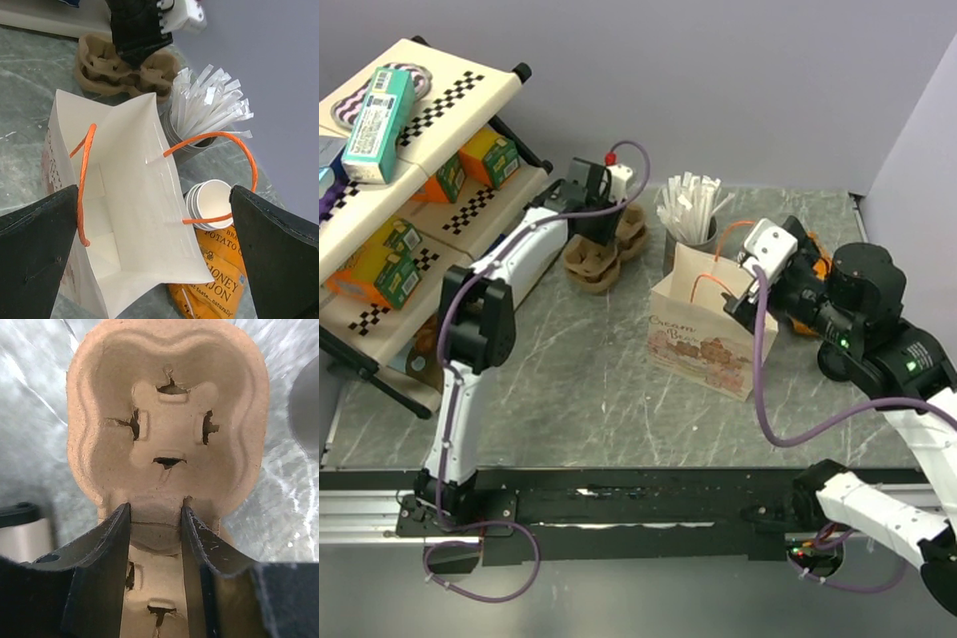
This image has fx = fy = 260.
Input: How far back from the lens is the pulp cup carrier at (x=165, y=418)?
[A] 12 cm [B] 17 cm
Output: B
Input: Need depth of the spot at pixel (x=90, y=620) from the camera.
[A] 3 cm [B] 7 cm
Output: B
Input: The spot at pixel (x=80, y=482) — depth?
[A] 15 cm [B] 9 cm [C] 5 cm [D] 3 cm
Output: A
